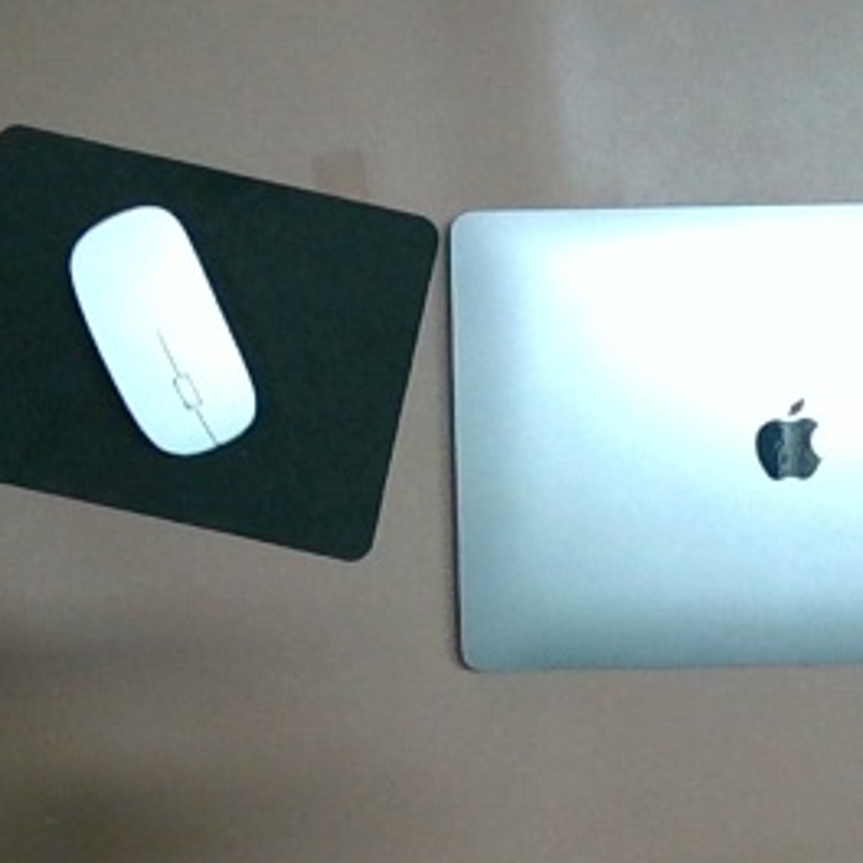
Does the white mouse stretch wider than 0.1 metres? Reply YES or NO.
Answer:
NO
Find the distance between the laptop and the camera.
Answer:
0.583 metres or so.
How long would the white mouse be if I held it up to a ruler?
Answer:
0.112 metres or so.
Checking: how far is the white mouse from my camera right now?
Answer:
The white mouse sits about 0.566 metres away.
